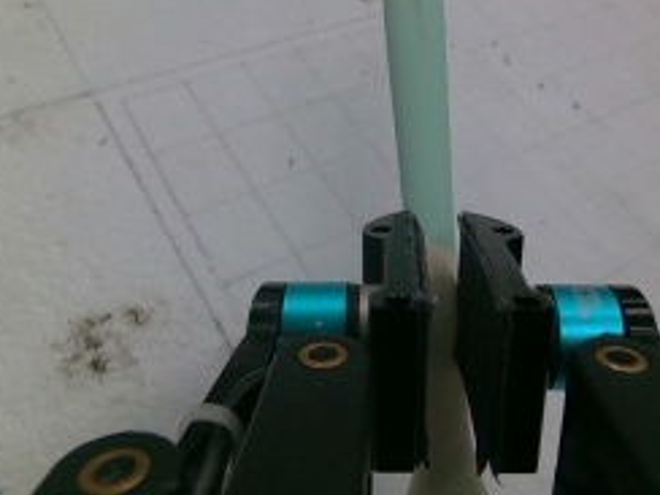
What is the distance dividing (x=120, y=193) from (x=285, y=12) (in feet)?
0.31

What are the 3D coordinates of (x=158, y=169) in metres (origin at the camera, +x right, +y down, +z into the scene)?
(-0.048, -0.022, 0.168)

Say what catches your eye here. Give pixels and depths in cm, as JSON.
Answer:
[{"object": "brush", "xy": [417, 74], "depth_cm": 13.2}]

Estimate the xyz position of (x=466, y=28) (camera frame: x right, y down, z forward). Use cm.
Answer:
(5.2, -8.4, 21.8)

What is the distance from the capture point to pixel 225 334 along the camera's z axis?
0.14 m

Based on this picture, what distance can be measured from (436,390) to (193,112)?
0.392ft

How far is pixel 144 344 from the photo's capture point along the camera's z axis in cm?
14.0

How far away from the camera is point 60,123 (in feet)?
0.57

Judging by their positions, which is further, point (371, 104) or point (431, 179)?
point (371, 104)

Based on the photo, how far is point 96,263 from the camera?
151mm

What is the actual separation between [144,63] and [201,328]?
0.10 metres

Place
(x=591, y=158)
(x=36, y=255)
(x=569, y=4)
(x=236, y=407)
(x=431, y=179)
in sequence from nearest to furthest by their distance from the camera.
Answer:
1. (x=236, y=407)
2. (x=431, y=179)
3. (x=36, y=255)
4. (x=591, y=158)
5. (x=569, y=4)

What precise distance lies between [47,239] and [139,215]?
22 millimetres

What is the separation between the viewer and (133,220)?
0.16m

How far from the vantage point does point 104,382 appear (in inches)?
5.29

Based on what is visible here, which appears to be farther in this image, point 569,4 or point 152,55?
point 569,4

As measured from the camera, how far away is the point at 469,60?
0.21m

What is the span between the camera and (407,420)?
0.08 meters
